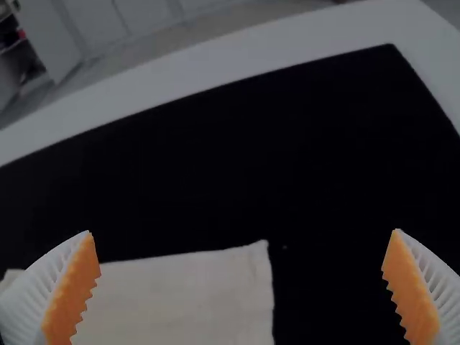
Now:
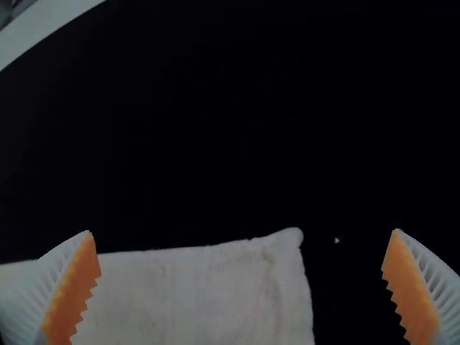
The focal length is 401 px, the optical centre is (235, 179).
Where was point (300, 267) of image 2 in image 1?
[265, 259]
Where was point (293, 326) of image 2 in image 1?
[261, 285]
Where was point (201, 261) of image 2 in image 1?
[214, 260]
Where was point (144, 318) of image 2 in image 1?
[178, 290]
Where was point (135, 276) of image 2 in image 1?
[174, 269]
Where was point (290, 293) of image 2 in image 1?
[259, 271]
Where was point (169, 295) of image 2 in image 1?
[195, 276]
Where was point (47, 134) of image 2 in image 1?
[108, 194]
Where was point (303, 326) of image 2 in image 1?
[266, 285]
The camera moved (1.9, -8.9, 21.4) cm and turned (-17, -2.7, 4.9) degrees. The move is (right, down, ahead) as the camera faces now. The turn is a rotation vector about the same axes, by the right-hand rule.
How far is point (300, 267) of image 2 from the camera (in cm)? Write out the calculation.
Match in image 1: (265, 259)
Lens distortion: small
Without the rotation = (265, 259) rotated by (17, 2.7, -4.9) degrees = (285, 135)
Disparity in y = 135 - 267 = -132 px
Pixels from centre = 135 - 179 = -44 px
Depth = (focal length × move down - pixels from centre × move ahead) / disparity = (401 × (-8.9) - (-44) × 21.4) / (-132) = (-3568.9 - (-941.6)) / (-132) = -2627.3 / (-132) = 19.9 cm
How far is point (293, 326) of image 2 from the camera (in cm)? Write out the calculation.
Match in image 1: (261, 285)
Lens distortion: too large to triangulate
Depth ≈ 18.6 cm
